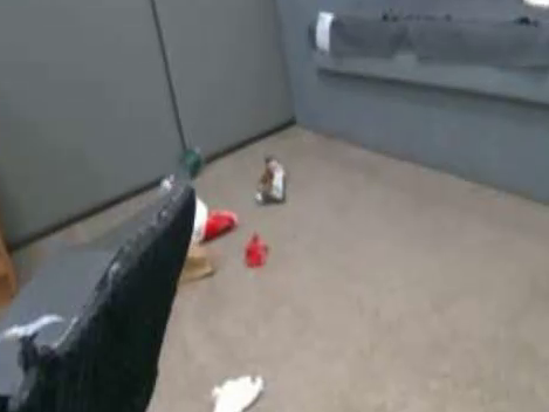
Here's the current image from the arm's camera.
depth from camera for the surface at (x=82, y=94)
The depth is 174 cm.
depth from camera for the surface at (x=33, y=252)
The depth is 171 cm.
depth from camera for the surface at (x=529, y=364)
The depth is 80 cm.
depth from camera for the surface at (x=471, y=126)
The depth is 127 cm.
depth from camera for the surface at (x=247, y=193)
The depth is 162 cm.
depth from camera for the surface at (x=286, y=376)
The depth is 95 cm.
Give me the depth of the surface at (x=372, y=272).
Maybe 113 cm.
